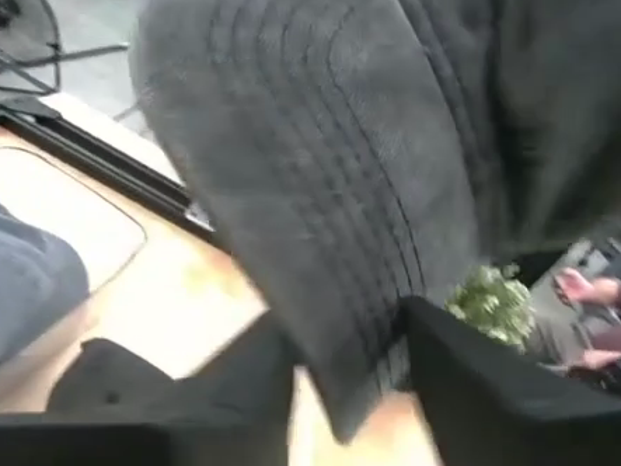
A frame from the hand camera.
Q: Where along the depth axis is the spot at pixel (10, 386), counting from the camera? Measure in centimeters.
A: 36.3
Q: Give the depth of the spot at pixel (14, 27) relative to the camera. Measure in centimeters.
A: 221.3
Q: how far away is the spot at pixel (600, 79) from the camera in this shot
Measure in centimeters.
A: 11.4
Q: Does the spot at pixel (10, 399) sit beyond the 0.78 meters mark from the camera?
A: No
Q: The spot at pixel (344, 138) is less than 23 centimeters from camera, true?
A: Yes
